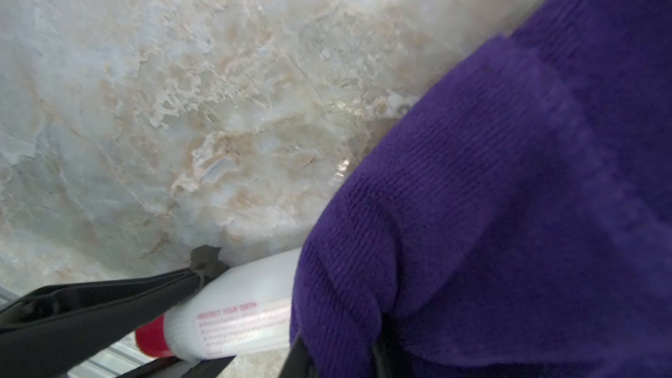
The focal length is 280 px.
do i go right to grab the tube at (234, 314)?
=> no
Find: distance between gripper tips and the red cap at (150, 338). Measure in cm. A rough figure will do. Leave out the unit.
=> 10
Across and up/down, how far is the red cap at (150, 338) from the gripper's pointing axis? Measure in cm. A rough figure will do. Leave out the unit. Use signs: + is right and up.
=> (-9, -4)
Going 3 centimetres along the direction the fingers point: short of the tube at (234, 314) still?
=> no
